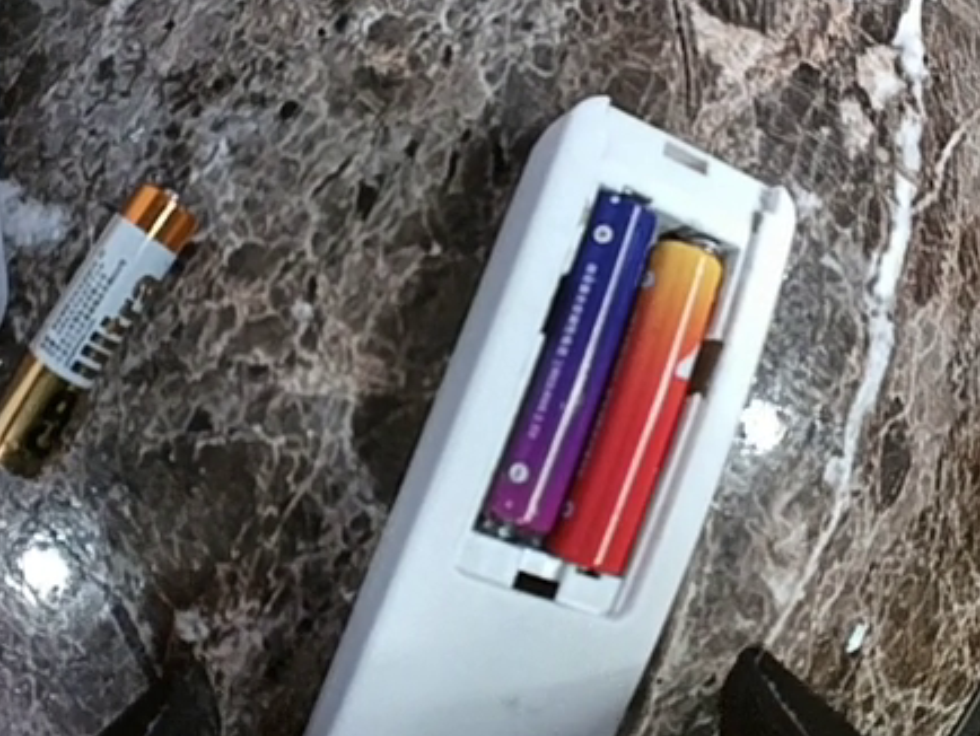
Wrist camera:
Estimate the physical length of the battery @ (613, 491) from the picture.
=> close to 4.4 centimeters
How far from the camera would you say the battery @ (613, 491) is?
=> It's about 9.1 centimeters away.
